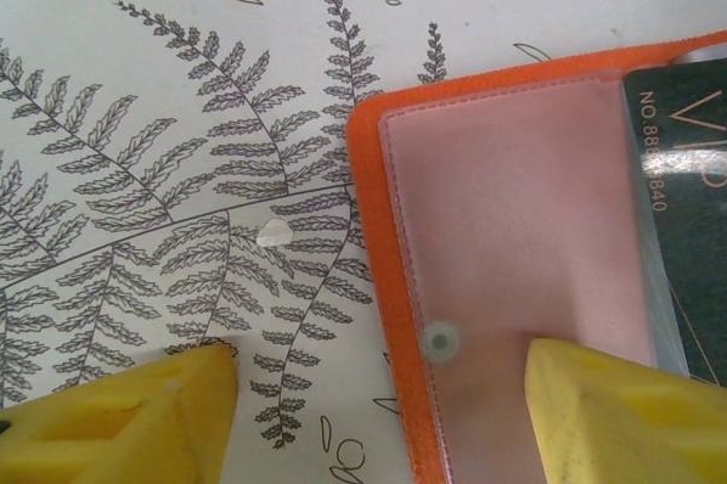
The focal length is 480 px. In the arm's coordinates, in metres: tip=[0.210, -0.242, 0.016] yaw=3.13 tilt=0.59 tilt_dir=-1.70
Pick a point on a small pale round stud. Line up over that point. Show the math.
Small pale round stud: pixel (441, 343)
Spot straight below the gripper: (378, 362)
Offset right in the image ≈ 0.013 m
Offset up in the image ≈ 0.003 m
Image right, in the arm's axes = (cos(yaw), sin(yaw)) = (cos(3.13), sin(3.13)) = (-1.000, 0.012)
Image up, in the arm's axes = (-sin(yaw), cos(yaw)) = (-0.012, -1.000)
Move = offset right × image right + offset up × image up = 0.013 × (-1.000, 0.012) + 0.003 × (-0.012, -1.000) = (-0.013, -0.003) m
Target = tip + move = (0.210, -0.242) + (-0.013, -0.003) = (0.197, -0.245) m
Length of the move = √((-0.013)² + (-0.003)²) = 0.013 m
Lined up before the move (within 0.02 m)? 0.013 < 0.02, so yes
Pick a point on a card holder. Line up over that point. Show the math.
Card holder: pixel (495, 191)
Spot straight below the gripper: (378, 362)
Offset right in the image ≈ 0.025 m
Offset up in the image ≈ 0.035 m
Image right, in the arm's axes = (cos(yaw), sin(yaw)) = (cos(3.13), sin(3.13)) = (-1.000, 0.012)
Image up, in the arm's axes = (-sin(yaw), cos(yaw)) = (-0.012, -1.000)
Move = offset right × image right + offset up × image up = 0.025 × (-1.000, 0.012) + 0.035 × (-0.012, -1.000) = (-0.025, -0.035) m
Target = tip + move = (0.210, -0.242) + (-0.025, -0.035) = (0.185, -0.277) m
Length of the move = √((-0.025)² + (-0.035)²) = 0.043 m
Lined up before the move (within 0.02 m)? 0.043 ≥ 0.02, so no
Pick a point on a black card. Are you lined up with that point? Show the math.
Black card: pixel (692, 112)
Spot straight below the gripper: (378, 362)
Offset right in the image ≈ 0.063 m
Offset up in the image ≈ 0.050 m
Image right, in the arm's axes = (cos(yaw), sin(yaw)) = (cos(3.13), sin(3.13)) = (-1.000, 0.012)
Image up, in the arm's axes = (-sin(yaw), cos(yaw)) = (-0.012, -1.000)
Move = offset right × image right + offset up × image up = 0.063 × (-1.000, 0.012) + 0.050 × (-0.012, -1.000) = (-0.064, -0.049) m
Target = tip + move = (0.210, -0.242) + (-0.064, -0.049) = (0.146, -0.291) m
Length of the move = √((-0.064)² + (-0.049)²) = 0.081 m
Lined up (within 0.02 m)? 0.081 ≥ 0.02, so no
